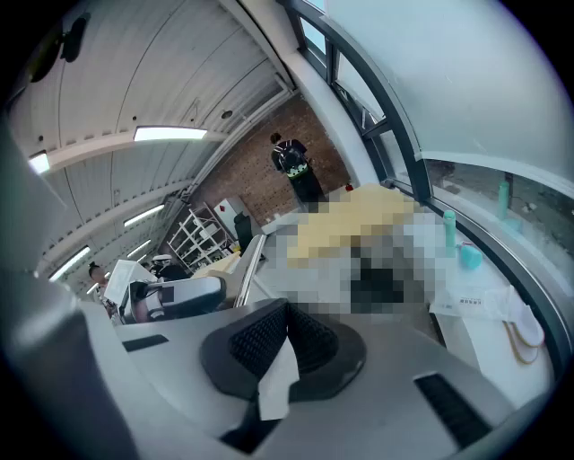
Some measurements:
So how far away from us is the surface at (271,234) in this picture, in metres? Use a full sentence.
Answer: The distance between the lens and the surface at (271,234) is 3.937 m.
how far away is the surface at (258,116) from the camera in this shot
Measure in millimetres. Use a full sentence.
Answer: From where the picture was taken, the surface at (258,116) is about 2281 mm away.
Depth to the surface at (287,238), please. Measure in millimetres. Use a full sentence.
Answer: The surface at (287,238) lies at roughly 3006 mm from the camera.
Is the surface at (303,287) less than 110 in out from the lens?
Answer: Yes.
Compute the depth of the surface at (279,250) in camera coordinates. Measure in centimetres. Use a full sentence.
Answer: Looking through the camera, the surface at (279,250) is about 271.9 cm away.
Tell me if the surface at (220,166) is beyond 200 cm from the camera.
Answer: Yes.
